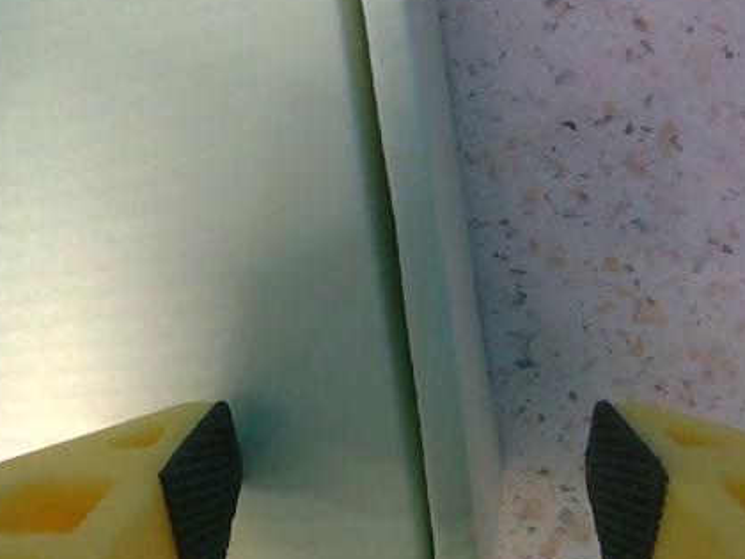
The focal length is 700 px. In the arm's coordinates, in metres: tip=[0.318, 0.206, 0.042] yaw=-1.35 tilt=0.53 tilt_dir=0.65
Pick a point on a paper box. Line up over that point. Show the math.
Paper box: at (144, 167)
Spot straight below the gripper: (412, 437)
Gap right in the picture ≈ -0.035 m
Gap up in the picture ≈ 0.037 m
Picture right, in the arm's axes = (cos(yaw), sin(yaw)) = (cos(-1.35), sin(-1.35)) = (0.219, -0.976)
Picture up, in the arm's axes = (-sin(yaw), cos(yaw)) = (0.976, 0.219)
Move = gap right × picture right + gap up × picture up = -0.035 × (0.219, -0.976) + 0.037 × (0.976, 0.219) = (0.028, 0.042) m
New position = tip + move = (0.318, 0.206) + (0.028, 0.042) = (0.346, 0.248) m
Distance to move = √(0.028² + 0.042²) = 0.050 m
Lined up before moving (within 0.02 m)? 0.050 ≥ 0.02, so no
